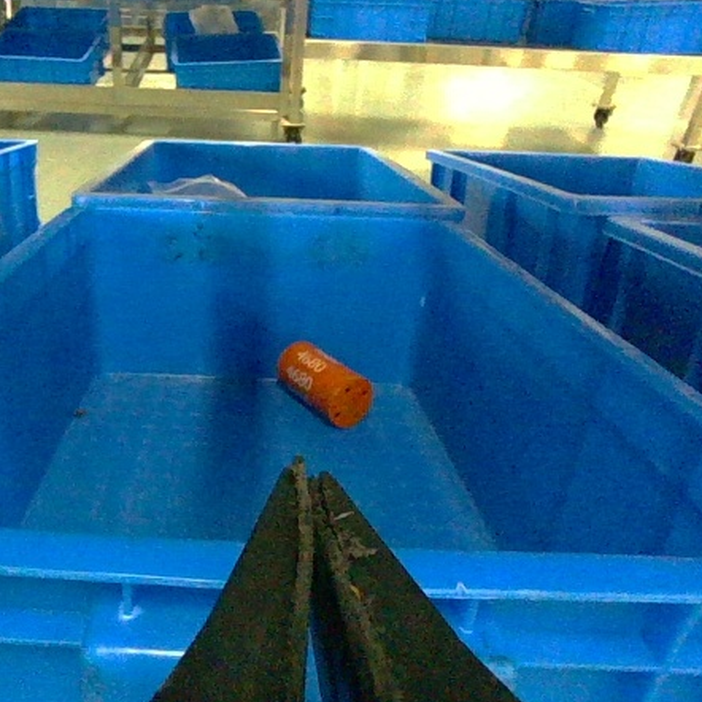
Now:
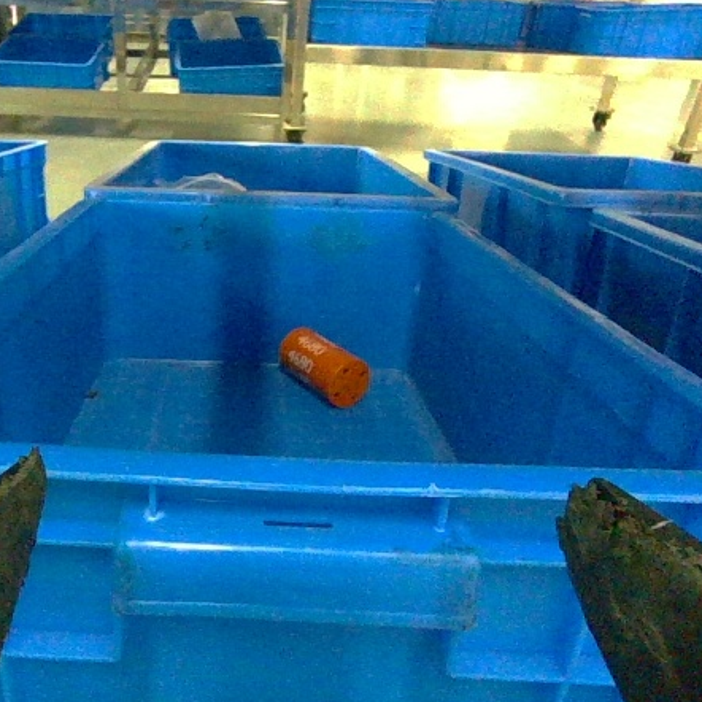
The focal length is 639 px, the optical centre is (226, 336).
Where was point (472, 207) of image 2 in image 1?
[477, 211]
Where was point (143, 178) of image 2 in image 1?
[135, 182]
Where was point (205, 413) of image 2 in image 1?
[199, 434]
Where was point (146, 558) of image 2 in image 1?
[119, 669]
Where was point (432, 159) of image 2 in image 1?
[435, 160]
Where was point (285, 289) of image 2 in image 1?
[283, 301]
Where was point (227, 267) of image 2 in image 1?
[223, 278]
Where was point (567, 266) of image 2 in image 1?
[579, 276]
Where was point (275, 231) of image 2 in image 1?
[273, 240]
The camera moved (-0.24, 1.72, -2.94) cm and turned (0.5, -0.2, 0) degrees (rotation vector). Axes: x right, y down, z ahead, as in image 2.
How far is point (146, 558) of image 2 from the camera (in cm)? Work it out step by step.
Match in image 1: (119, 669)
Lens distortion: small
Without the rotation = (119, 669) rotated by (-0.5, 0.2, 0) degrees = (121, 676)
Disparity in y = 676 - 558 = 118 px
Pixels from centre = 676 - 336 = 340 px
Depth = (focal length * move down - pixels from centre * move ahead) / disparity = (639 * 1.72 - 340 * (-2.94)) / 118 = (1099.08 - (-999.6)) / 118 = 2098.68 / 118 = 17.8 cm
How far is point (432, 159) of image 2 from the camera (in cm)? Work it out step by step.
Match in image 1: (435, 160)
Lens distortion: small
Without the rotation = (435, 160) rotated by (-0.5, 0.2, 0) degrees = (437, 166)
Disparity in y = 166 - 159 = 7 px, too small to triangulate
Depth ~ 96.8 cm
